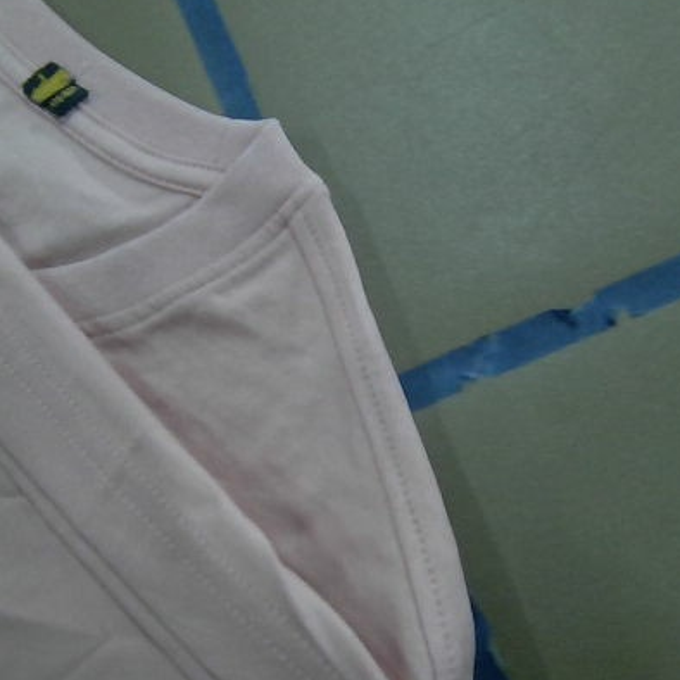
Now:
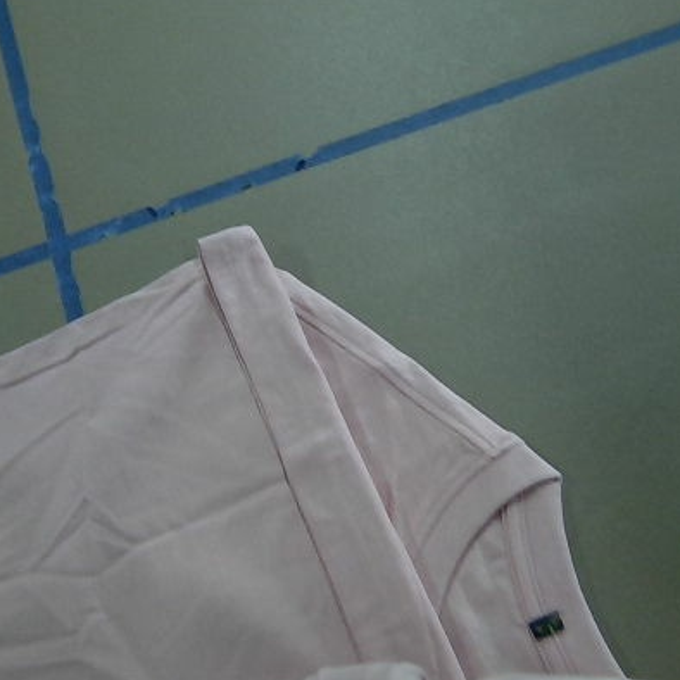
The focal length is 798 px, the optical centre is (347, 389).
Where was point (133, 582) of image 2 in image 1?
out of view
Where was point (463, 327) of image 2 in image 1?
out of view
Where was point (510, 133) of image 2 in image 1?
out of view
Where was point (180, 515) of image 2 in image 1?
out of view
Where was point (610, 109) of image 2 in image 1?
out of view
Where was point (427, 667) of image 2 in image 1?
out of view
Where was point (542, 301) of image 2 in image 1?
out of view
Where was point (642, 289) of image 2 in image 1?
out of view
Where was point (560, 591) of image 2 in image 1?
out of view
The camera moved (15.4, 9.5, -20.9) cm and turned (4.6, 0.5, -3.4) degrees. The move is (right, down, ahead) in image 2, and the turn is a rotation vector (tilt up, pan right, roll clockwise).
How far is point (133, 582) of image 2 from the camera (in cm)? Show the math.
Same point in image 1: out of view, so can't triangulate
Depth by eye: about 33.3 cm
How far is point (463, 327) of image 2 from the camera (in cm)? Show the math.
Same point in image 1: out of view, so can't triangulate
Depth by eye: about 36.0 cm
